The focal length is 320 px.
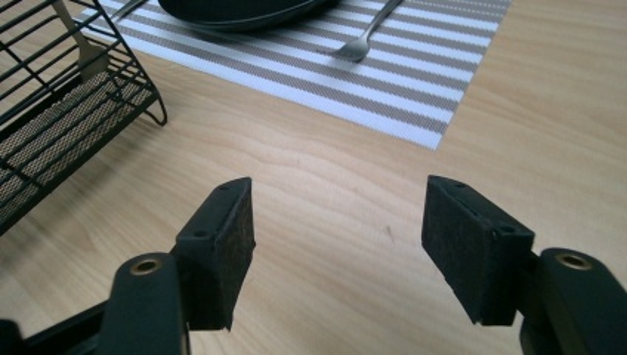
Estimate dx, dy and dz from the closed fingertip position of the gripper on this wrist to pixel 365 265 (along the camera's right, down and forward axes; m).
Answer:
(0.020, 0.042, 0.063)

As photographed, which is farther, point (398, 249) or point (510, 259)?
point (398, 249)

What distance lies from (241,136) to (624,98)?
0.261m

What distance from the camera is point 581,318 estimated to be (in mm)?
51

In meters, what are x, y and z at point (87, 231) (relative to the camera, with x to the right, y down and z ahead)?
(-0.148, 0.036, 0.211)

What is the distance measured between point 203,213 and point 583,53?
0.972ft

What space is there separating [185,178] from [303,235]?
0.319ft

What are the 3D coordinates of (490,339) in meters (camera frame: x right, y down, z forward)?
(0.083, 0.076, 0.149)

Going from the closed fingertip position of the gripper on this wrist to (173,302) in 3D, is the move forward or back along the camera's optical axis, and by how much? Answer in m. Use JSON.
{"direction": "back", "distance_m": 0.057}

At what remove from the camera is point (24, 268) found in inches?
7.92

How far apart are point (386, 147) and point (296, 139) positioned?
0.207ft

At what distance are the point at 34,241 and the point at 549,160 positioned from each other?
13.12 inches

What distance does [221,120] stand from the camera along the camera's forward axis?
0.252 m

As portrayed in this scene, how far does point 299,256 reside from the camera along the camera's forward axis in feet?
0.599

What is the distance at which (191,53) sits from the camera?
308mm

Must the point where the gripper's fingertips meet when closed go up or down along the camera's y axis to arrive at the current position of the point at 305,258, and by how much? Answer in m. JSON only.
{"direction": "down", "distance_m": 0.039}

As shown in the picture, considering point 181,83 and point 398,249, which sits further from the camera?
point 181,83

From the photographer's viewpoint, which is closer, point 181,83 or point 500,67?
point 500,67

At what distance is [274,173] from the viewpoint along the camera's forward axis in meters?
0.216

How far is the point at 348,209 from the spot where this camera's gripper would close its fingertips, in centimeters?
8.4

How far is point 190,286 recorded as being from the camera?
69 millimetres

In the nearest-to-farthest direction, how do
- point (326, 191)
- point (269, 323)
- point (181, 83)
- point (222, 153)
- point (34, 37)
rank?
point (269, 323), point (326, 191), point (222, 153), point (181, 83), point (34, 37)

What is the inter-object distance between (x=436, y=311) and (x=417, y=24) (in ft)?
0.789

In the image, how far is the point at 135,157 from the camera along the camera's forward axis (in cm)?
24.2

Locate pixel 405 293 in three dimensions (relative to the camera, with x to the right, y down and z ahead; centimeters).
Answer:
(4.8, 6.0, 16.5)

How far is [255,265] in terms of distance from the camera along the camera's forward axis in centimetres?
18.3

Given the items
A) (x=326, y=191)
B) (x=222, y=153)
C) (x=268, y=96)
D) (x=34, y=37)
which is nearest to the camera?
(x=326, y=191)
